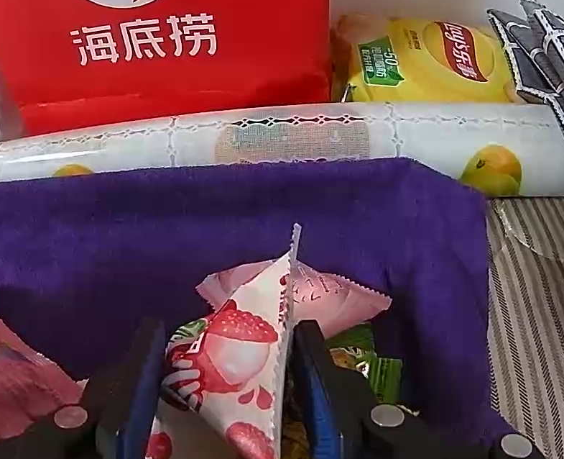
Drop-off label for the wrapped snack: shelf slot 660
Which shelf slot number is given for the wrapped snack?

Slot 660

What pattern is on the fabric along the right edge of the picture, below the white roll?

Stripes

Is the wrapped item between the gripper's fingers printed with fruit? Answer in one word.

Yes

How far away does the yellow chips bag @ (x=435, y=58) sit from the point where this was shot?

Approximately 292 mm.

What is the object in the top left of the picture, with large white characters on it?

A red bag

Depth to the surface at (x=118, y=111), please.

Approximately 278 mm.

So how far away from us is the surface at (x=207, y=49) in this picture?

Approximately 243 mm.

Judging from the image, how far is the yellow chips bag @ (x=435, y=58) from the surface at (x=207, y=49)?

Approximately 165 mm.

